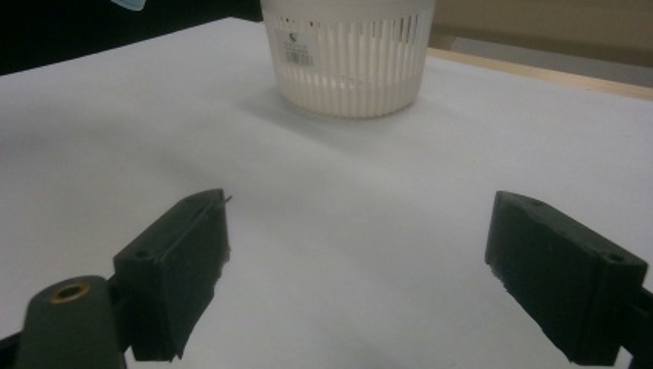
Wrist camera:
**Question:** distance camera the spot at pixel (447, 23)
Answer in cm.
**Answer:** 154.0

**Question:** Is the spot at pixel (111, 271) further away from the camera than the spot at pixel (596, 163)? Reply YES or NO.
**Answer:** NO

**Question:** How do the spot at pixel (40, 283) and the spot at pixel (221, 222) compare, which is closer to the camera?
**Answer:** spot at pixel (221, 222)

